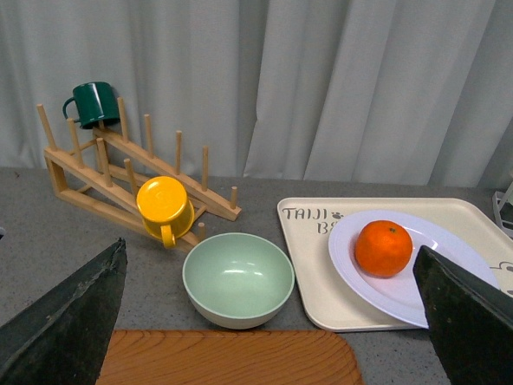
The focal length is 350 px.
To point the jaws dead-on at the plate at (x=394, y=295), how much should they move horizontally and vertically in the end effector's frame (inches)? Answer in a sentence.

The sideways and vertical offset from the gripper's axis to the plate at (x=394, y=295) is 8.2 inches right and 11.5 inches down.

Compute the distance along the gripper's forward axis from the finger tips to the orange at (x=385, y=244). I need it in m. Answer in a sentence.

The along-axis distance from the fingertips to the orange at (x=385, y=244) works out to 0.285 meters.

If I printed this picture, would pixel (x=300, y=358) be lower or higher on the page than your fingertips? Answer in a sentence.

Pixel (x=300, y=358) is lower in the picture.

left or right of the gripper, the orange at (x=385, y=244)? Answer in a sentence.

Measured against the claw, the orange at (x=385, y=244) lies right.

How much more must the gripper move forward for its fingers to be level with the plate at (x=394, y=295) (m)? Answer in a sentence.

Projected onto the approach axis, the distance from the fingertips to the plate at (x=394, y=295) comes to 0.259 meters.

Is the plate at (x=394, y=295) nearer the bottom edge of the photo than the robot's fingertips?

Yes.

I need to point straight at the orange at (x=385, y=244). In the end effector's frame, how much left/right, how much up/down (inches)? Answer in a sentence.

Aligning the claw with the orange at (x=385, y=244) in the gripper's frame takes 7.5 inches right and 8.8 inches down.

